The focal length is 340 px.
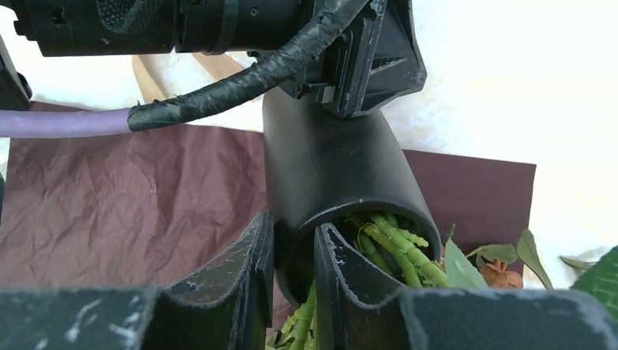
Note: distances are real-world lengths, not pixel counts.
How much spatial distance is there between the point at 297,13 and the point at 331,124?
55mm

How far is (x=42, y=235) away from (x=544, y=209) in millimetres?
513

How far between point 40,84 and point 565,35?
53.6 centimetres

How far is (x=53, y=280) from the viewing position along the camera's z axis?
1.089 feet

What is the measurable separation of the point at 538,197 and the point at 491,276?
9.8 cm

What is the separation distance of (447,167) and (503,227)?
87 mm

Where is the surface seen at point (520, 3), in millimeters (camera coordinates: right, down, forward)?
(217, -176, 349)

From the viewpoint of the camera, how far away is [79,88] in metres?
0.33

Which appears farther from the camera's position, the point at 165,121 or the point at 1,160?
the point at 1,160

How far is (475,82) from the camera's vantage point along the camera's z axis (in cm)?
35.0

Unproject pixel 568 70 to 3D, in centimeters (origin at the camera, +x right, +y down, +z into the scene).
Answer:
(26.9, -10.8, 35.3)

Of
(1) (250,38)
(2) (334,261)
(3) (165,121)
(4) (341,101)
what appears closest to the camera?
(2) (334,261)

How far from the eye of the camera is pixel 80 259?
33.2cm

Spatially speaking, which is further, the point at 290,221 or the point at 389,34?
the point at 389,34

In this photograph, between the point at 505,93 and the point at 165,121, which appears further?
the point at 505,93

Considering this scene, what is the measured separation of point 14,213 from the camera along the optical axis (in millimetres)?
329

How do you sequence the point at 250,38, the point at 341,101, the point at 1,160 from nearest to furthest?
the point at 250,38 < the point at 341,101 < the point at 1,160

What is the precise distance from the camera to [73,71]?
33.2 cm

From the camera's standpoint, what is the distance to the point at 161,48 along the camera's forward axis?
139 millimetres

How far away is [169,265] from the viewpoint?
339 mm

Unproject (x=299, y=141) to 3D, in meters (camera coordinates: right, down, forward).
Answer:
(-0.005, -0.017, 0.170)

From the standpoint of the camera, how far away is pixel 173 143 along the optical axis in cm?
33.5

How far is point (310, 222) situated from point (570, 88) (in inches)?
14.54
